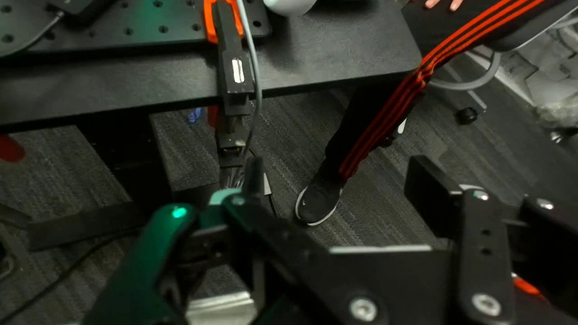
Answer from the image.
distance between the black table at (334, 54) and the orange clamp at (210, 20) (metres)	0.150
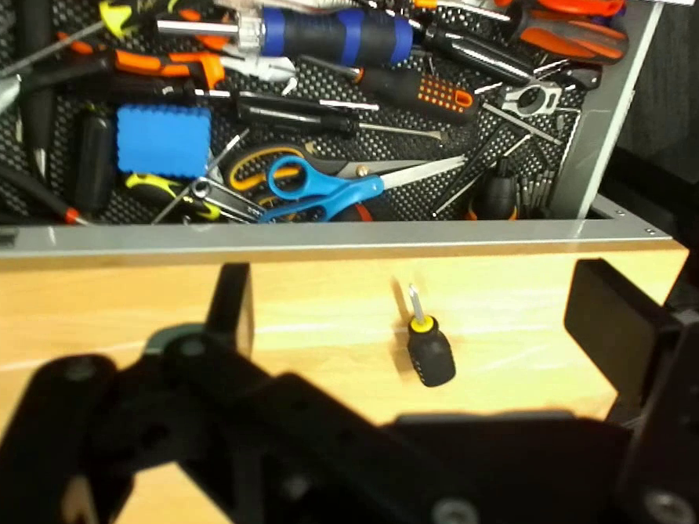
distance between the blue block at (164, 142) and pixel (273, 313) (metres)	0.158
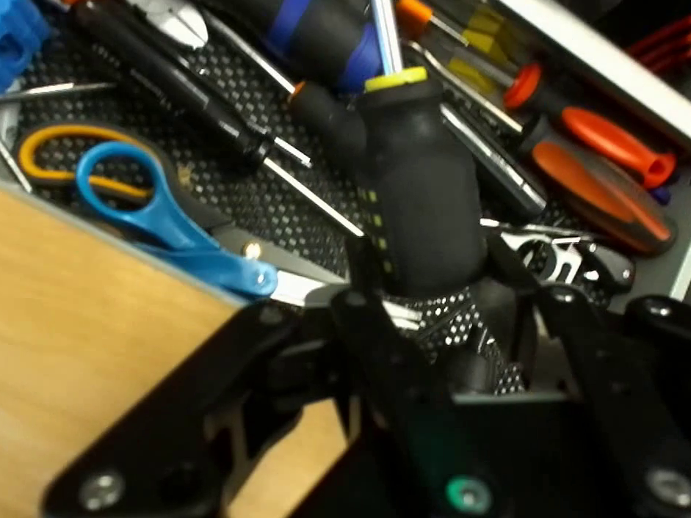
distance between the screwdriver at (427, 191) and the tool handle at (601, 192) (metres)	0.232
